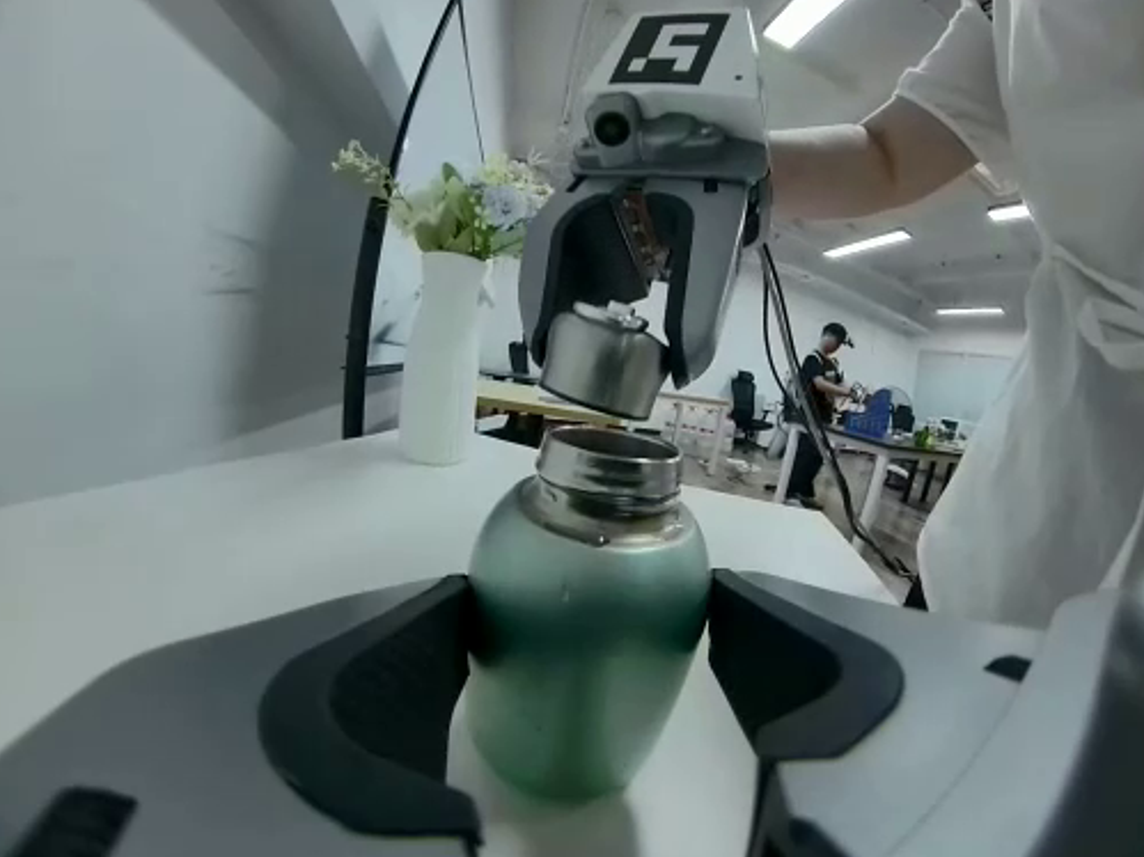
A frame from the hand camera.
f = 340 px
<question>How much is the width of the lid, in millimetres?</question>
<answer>approximately 44 mm</answer>
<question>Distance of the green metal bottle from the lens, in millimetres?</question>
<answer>approximately 81 mm</answer>
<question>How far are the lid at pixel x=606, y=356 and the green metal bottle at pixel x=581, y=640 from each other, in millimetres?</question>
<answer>approximately 89 mm</answer>
